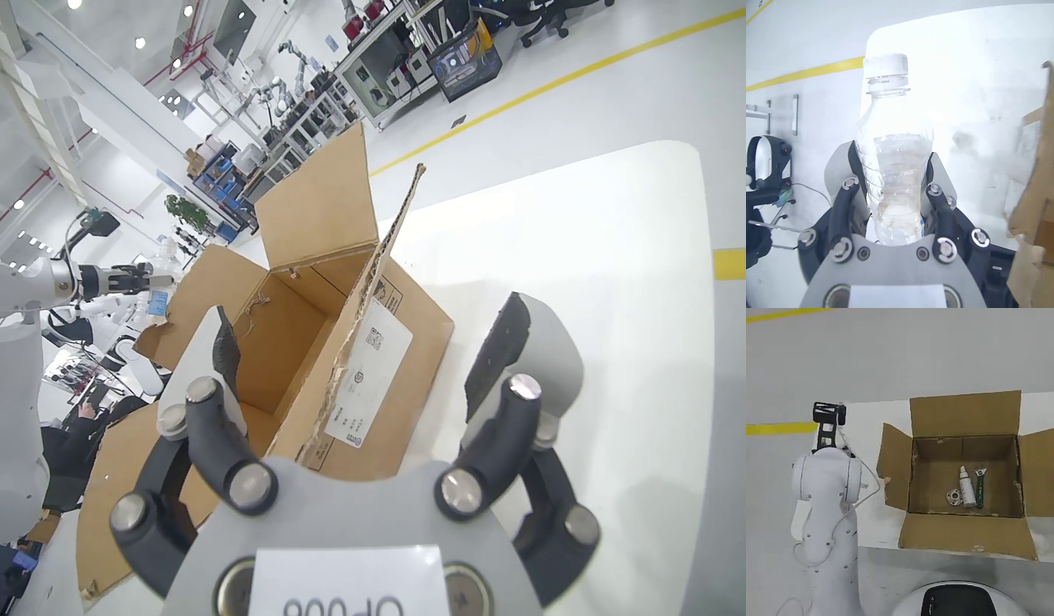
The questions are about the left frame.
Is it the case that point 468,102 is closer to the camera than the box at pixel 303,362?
no

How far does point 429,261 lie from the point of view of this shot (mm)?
472 millimeters

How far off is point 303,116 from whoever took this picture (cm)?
466.4 centimeters

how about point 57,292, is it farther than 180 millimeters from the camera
yes

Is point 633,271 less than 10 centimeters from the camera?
no

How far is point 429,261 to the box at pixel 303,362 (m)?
0.305 meters

